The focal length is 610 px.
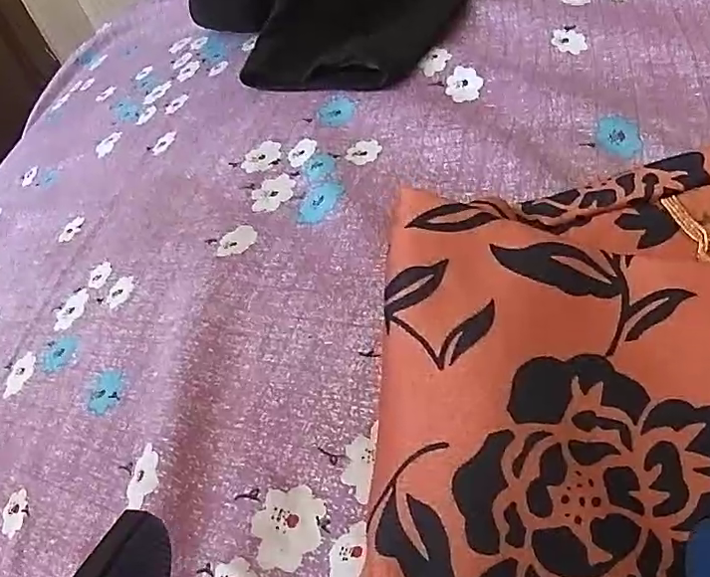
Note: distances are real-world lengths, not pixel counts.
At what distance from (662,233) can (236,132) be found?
0.247 m

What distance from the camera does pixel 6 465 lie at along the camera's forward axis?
0.233 m

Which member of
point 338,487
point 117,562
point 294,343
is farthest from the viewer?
point 294,343

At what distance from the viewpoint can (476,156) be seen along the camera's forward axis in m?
0.256

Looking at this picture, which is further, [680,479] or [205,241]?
[205,241]

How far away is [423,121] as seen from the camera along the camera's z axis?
28.6 centimetres

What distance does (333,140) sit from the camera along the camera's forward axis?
306mm

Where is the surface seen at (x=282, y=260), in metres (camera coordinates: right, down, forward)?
(-0.030, -0.012, 0.254)

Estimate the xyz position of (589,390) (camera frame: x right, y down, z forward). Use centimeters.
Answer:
(5.6, 2.4, 13.9)

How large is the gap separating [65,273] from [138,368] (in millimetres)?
122

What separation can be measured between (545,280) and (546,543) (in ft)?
0.248

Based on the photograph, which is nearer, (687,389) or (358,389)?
(687,389)

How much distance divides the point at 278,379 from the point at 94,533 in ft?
0.285

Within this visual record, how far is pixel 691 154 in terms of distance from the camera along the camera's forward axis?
190 millimetres

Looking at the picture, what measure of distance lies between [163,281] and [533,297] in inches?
7.01

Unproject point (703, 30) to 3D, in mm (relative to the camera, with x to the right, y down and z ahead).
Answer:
(177, -141, 263)

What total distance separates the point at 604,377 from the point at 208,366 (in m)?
0.142

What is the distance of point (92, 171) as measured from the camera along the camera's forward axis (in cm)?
40.5

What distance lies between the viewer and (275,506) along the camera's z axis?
172mm

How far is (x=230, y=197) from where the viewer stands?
300mm

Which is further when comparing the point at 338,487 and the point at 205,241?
the point at 205,241

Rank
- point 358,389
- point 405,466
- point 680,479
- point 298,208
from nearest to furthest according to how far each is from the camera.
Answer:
point 680,479, point 405,466, point 358,389, point 298,208

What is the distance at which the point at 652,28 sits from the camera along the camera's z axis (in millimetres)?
276
